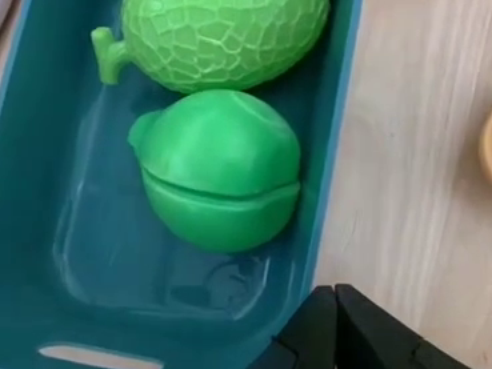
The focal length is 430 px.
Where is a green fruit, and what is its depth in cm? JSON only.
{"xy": [215, 37], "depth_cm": 13.2}
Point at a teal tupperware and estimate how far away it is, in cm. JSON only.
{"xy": [62, 271], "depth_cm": 16.0}
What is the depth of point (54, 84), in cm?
15.3
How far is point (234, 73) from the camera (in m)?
0.14
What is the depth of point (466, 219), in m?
0.17
